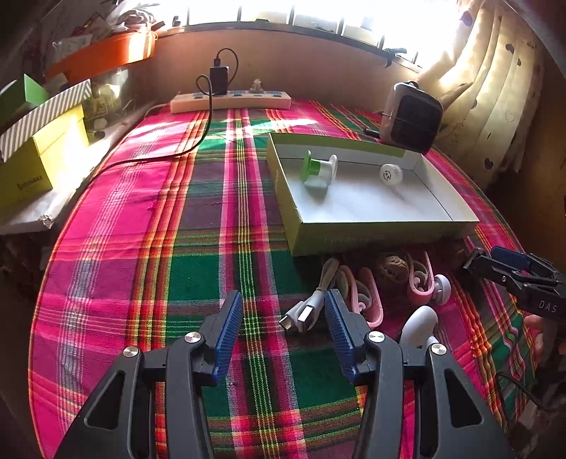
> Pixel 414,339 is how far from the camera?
106 mm
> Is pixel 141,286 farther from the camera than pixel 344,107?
nope
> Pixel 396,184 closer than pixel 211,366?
nope
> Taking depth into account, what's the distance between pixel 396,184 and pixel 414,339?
215 mm
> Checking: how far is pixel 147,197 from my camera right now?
185 mm
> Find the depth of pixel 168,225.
168 mm
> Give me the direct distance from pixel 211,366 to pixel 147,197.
184 mm
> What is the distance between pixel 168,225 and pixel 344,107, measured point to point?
559 mm
